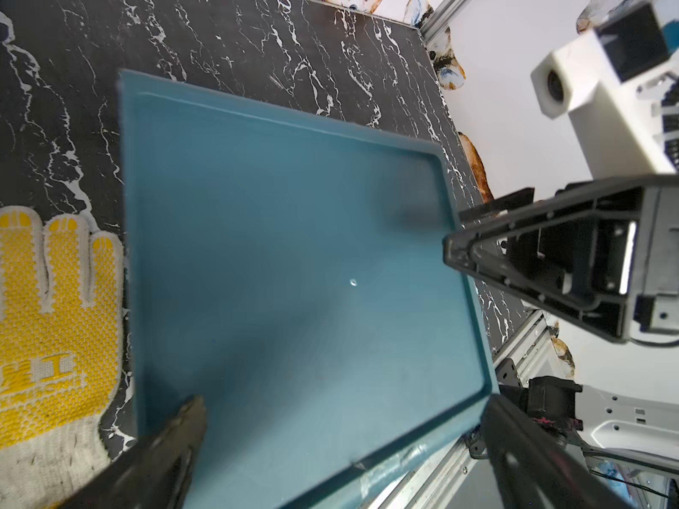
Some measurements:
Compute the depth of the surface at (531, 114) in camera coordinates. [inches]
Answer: 24.2 in, roughly.
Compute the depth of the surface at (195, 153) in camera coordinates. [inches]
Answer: 4.8 in, roughly.
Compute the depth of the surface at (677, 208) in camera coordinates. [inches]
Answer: 4.0 in, roughly.
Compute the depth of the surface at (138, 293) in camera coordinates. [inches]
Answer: 4.0 in, roughly.
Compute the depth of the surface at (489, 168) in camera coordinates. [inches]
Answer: 28.0 in, roughly.
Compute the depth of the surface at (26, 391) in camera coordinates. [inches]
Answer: 9.0 in, roughly.
